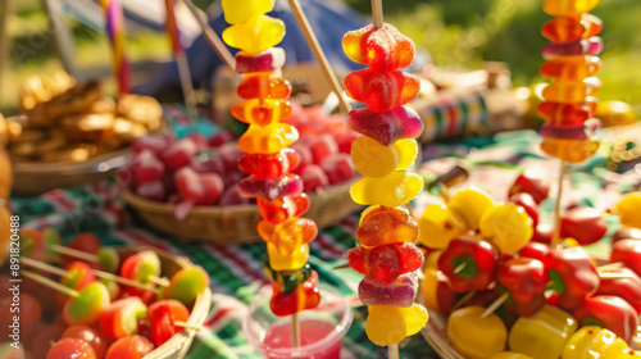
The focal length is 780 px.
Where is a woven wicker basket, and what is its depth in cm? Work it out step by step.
Location: (235, 216)
Endpoints: (145, 221), (358, 208)
Apparent size = √((358 − 145)² + (221 − 208)²) = 213 px
Physical size ≈ 21.6 cm
Depth = focal length × physical size ÷ apparent size = 780 × 21.6 ÷ 213 = 79.1 cm
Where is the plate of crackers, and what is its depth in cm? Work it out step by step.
Location: (73, 132)
Endpoints: (8, 151), (160, 107)
Apparent size = √((160 − 8)² + (151 − 107)²) = 158 px
Physical size ≈ 20.3 cm
Depth = focal length × physical size ÷ apparent size = 780 × 20.3 ÷ 158 = 100.2 cm
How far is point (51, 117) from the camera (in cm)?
99.1
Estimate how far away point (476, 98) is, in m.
1.065
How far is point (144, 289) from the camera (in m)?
0.635
